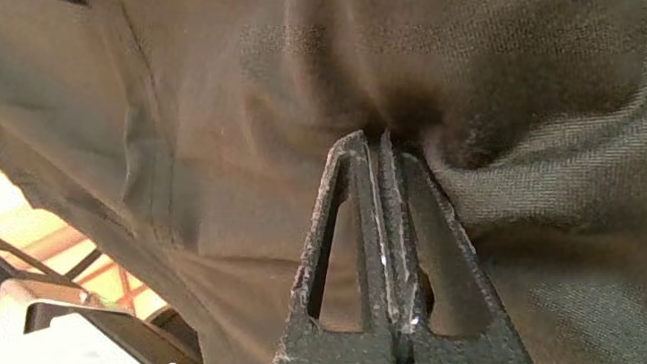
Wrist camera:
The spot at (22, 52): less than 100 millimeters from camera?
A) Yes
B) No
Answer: B
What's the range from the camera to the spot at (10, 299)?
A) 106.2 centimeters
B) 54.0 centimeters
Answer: B
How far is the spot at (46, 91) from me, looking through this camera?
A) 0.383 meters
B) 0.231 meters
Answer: B
